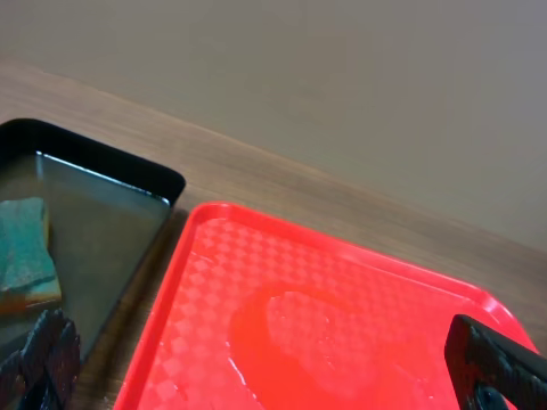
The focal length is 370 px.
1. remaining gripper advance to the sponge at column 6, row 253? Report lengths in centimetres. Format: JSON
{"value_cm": 14.5}
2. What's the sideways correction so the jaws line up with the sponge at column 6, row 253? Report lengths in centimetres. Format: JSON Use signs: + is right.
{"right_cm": -18.0}
